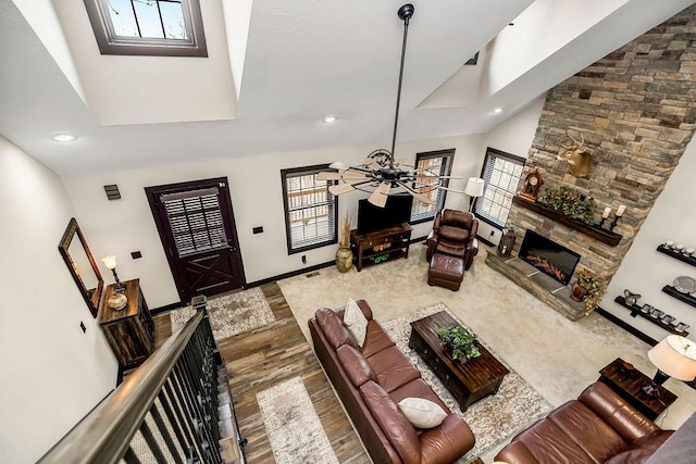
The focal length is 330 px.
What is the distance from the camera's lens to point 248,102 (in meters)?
3.38

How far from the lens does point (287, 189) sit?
5590 millimetres

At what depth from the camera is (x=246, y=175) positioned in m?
5.12

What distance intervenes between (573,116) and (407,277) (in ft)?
12.4

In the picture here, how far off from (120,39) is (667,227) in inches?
270

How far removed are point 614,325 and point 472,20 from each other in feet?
17.1

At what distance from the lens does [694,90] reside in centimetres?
389

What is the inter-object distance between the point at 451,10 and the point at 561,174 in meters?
4.08

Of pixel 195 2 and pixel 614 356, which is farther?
pixel 614 356

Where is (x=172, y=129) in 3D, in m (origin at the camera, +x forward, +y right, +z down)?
(3.60, -1.92, -1.12)

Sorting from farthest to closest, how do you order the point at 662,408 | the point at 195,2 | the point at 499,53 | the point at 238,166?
the point at 238,166 > the point at 499,53 > the point at 662,408 > the point at 195,2

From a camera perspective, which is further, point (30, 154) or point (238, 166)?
point (238, 166)

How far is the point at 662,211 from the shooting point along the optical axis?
4.59 meters

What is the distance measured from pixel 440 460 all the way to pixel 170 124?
417 centimetres

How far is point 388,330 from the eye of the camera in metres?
5.06

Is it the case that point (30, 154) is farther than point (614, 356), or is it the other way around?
point (614, 356)

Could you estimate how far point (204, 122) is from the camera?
3562mm

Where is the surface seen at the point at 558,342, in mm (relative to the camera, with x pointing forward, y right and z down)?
(4930, 3156, 1663)

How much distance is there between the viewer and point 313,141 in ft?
16.6

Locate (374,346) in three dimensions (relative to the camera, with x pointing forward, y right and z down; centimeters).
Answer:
(414, 34, 144)

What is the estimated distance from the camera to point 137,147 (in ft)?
12.6

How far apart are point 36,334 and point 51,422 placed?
0.67 meters

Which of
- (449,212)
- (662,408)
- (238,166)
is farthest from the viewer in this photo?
(449,212)
